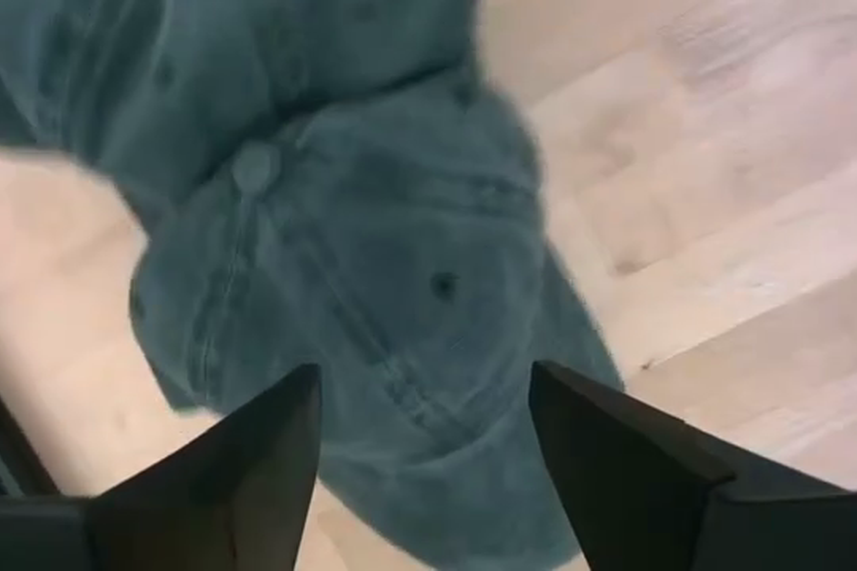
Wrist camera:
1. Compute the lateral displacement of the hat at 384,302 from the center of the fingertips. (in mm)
6 to the left
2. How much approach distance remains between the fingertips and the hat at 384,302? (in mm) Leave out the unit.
54
